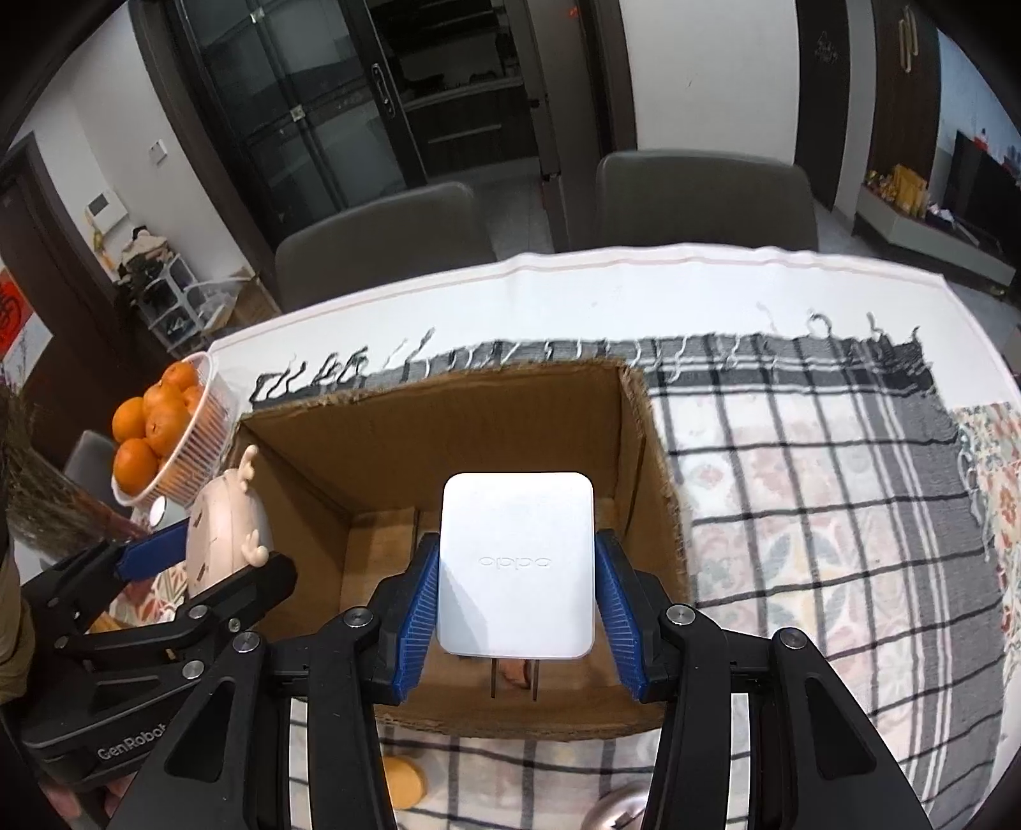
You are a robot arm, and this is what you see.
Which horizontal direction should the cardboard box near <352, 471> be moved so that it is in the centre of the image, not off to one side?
right
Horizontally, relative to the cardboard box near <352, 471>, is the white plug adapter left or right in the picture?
right
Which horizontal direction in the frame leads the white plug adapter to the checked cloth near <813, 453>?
right
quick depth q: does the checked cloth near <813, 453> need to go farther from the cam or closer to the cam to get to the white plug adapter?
closer
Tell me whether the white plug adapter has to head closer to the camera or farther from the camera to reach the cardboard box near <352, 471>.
farther
